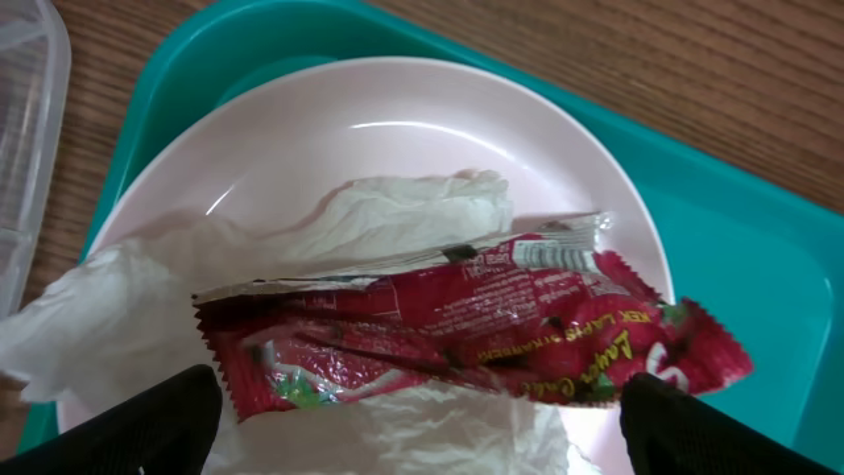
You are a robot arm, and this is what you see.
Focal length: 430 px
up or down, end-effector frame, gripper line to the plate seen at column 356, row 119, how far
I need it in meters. up 0.047 m
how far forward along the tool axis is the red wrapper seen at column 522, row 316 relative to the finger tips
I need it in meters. 0.026 m
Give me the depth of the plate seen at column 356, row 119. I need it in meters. 0.134 m
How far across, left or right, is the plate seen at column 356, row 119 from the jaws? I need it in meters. left 0.020 m
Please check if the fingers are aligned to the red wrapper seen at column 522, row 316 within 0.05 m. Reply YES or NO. YES
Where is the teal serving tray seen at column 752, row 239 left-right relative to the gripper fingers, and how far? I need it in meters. right 0.143 m
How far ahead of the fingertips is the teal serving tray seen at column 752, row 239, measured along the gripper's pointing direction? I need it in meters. 0.094 m
